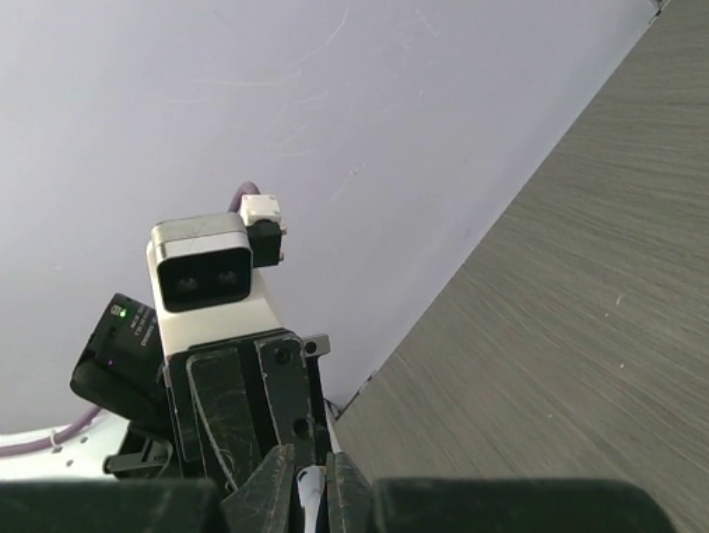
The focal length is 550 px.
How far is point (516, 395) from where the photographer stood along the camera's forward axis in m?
0.46

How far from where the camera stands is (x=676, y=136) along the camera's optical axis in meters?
0.46

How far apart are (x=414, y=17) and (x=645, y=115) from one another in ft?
0.79

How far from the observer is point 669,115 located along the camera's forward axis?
470mm

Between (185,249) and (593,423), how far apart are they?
0.32m

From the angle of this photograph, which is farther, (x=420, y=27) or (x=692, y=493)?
(x=420, y=27)

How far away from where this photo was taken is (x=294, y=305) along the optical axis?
0.66m

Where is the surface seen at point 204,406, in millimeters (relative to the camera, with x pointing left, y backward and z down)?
(56, -202, 52)

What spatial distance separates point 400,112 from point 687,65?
10.40 inches

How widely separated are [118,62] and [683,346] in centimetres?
52.6

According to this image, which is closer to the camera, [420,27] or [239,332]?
[239,332]

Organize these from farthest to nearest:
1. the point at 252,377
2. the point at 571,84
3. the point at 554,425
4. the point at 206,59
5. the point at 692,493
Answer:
1. the point at 571,84
2. the point at 206,59
3. the point at 554,425
4. the point at 692,493
5. the point at 252,377

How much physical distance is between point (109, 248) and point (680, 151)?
0.54 m

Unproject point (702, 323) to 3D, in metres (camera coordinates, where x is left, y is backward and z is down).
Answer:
(-0.230, -0.372, 0.038)

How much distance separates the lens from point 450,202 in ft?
2.16

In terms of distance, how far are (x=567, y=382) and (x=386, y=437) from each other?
0.659 ft

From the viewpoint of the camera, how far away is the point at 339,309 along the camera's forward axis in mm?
678

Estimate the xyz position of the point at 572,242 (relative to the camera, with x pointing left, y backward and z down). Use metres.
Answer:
(-0.189, -0.486, -0.021)

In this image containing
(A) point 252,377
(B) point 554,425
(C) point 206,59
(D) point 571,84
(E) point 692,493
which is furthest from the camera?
(D) point 571,84

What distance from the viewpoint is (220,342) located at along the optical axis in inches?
8.86

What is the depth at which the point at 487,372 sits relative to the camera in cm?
49.5

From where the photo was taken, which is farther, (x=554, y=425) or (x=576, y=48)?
(x=576, y=48)

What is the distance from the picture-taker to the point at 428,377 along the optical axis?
1.798 feet
